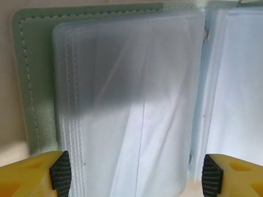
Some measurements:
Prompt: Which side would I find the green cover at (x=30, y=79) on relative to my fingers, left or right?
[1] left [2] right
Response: [1]

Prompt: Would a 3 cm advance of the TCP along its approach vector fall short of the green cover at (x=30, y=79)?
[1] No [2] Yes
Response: [1]

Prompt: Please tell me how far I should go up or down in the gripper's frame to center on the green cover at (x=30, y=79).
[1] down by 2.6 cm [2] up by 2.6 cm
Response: [2]

